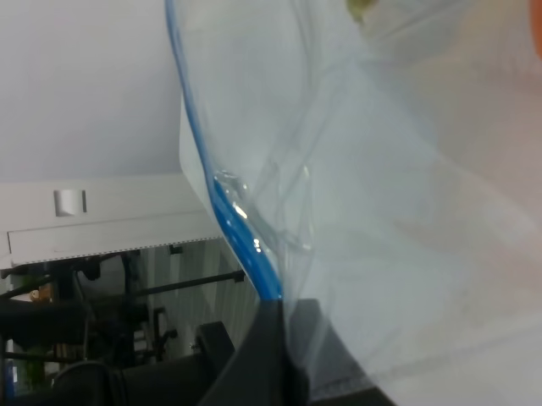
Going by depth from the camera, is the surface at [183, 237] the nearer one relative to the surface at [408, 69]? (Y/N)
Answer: N
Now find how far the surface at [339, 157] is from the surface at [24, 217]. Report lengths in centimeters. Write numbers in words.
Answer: one hundred seven centimetres
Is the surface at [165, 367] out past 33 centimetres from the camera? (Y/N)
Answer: Y
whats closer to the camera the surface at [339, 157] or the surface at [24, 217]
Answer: the surface at [339, 157]
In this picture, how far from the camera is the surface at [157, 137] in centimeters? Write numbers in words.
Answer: seventy-five centimetres
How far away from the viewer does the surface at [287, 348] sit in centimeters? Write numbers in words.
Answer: ten centimetres
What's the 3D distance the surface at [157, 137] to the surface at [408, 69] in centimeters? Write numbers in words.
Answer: fifty-three centimetres
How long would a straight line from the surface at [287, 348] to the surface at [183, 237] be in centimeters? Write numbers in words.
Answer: one hundred thirty-three centimetres
